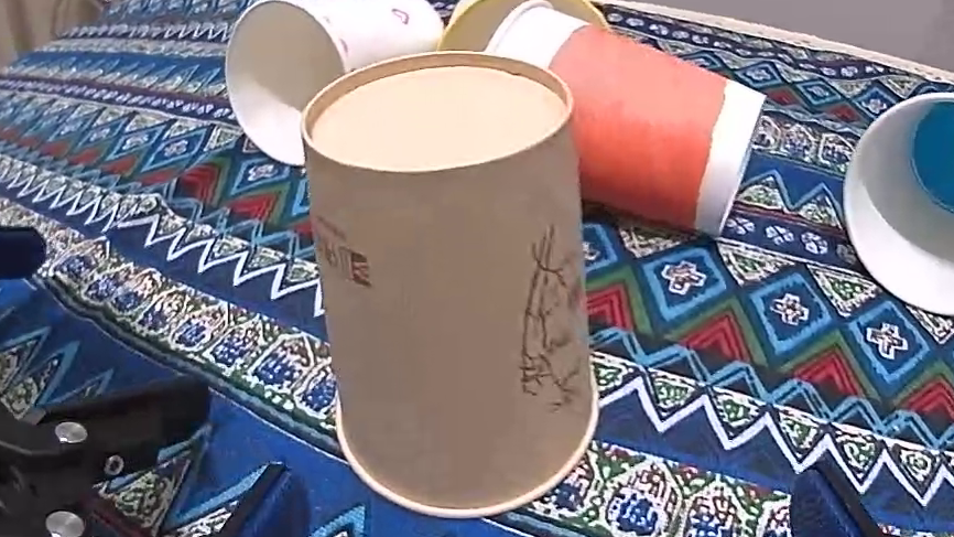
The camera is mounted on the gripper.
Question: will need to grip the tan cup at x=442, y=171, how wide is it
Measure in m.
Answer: 0.051

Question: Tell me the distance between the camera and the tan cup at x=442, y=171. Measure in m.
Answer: 0.106

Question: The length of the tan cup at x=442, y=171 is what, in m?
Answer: 0.105

